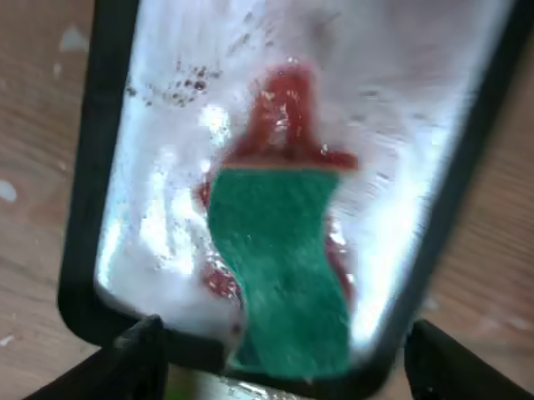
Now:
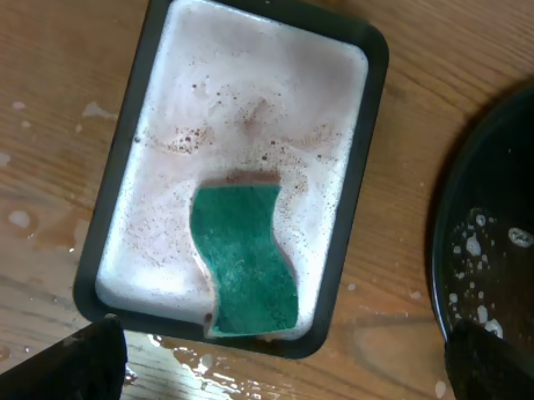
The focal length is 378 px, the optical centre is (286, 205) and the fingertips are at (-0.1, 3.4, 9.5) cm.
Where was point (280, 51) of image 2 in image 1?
out of view
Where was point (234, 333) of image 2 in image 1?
[262, 369]
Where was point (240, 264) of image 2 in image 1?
[273, 287]
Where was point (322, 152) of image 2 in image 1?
[417, 109]
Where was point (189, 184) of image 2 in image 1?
[207, 155]
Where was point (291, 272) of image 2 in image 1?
[344, 294]
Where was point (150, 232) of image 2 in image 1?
[154, 221]
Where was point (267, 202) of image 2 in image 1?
[318, 198]
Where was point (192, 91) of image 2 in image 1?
[210, 1]
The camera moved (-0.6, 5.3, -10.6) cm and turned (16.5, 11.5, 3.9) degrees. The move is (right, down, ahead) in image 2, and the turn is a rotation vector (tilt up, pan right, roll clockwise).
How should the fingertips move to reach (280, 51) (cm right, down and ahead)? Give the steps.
In image 1: out of view, so can't triangulate
Depth ~ 31.0 cm
Right of the camera ~ -0.5 cm
Down from the camera ~ -12.8 cm
From the fingertips = (right, down, depth) - fingertips = (-0.5, -12.8, 31.0) - (-0.1, 3.4, 9.5) = (-0.4, -16.2, 21.5) cm
Would closing now pinch that exact spot? no
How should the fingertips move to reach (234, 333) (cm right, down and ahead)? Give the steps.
In image 1: (262, 369)
Lens distortion: small
Without the rotation = (262, 369) rotated by (-16.5, -11.5, -3.9) degrees = (189, 536)
Disparity in y = 536 - 333 = 203 px
Pixels from centre = 536 - 205 = 331 px
Depth = (focal length * move down - pixels from centre * move ahead) / disparity = (378 * 5.3 - 331 * (-10.6)) / 203 = (2003.4 - (-3508.6)) / 203 = 5512 / 203 = 27.2 cm
Right of the camera = (x - centre x) * depth / focal length = (234 - 286) * 27.2 / 378 = -3.7 cm
Down from the camera = (y - centre y) * depth / focal length = (333 - 205) * 27.2 / 378 = 9.2 cm
From the fingertips = (right, down, depth) - fingertips = (-3.7, 9.2, 27.2) - (-0.1, 3.4, 9.5) = (-3.6, 5.8, 17.7) cm
Would closing now pinch that exact spot? no
